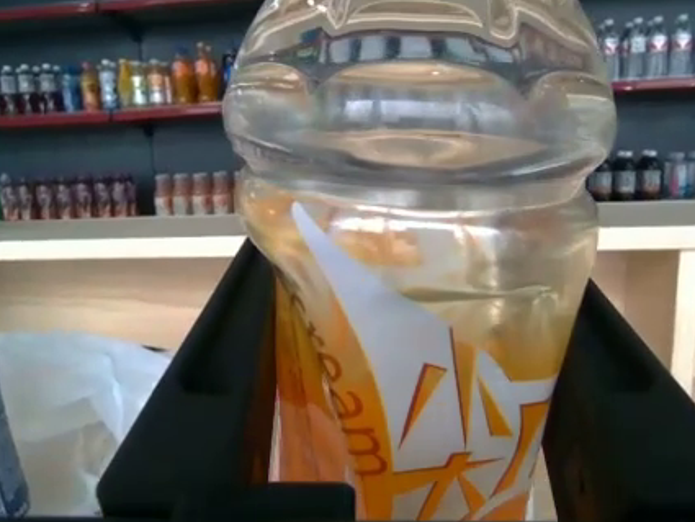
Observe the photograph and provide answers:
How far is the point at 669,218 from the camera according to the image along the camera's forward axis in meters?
0.433

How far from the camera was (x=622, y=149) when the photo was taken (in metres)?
1.789

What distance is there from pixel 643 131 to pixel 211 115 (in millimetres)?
1447

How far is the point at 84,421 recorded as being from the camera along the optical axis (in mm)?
422

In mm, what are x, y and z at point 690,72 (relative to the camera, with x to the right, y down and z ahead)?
(1042, -571, 1591)

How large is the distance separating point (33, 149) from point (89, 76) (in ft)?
1.230

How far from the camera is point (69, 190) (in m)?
1.785

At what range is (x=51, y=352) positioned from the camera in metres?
0.413

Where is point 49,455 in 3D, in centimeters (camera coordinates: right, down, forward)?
(-22.3, 14.6, 40.6)

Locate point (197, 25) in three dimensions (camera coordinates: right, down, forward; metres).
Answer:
(-0.512, -0.800, 1.817)

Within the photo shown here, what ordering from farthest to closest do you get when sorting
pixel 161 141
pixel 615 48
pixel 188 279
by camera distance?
pixel 161 141, pixel 615 48, pixel 188 279

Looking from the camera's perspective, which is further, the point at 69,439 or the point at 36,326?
the point at 36,326

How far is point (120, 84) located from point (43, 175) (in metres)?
0.480

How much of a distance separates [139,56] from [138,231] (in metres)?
1.591

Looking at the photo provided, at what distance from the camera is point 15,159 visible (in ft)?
6.161

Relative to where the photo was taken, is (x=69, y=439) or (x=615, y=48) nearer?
(x=69, y=439)

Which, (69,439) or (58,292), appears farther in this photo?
(58,292)

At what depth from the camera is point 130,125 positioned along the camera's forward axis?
185.3 centimetres

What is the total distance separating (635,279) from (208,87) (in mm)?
1585

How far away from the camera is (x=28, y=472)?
0.387m

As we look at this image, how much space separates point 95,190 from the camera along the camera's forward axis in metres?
1.812

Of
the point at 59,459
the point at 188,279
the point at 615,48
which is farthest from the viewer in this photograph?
the point at 615,48

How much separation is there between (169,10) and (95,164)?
0.599 metres
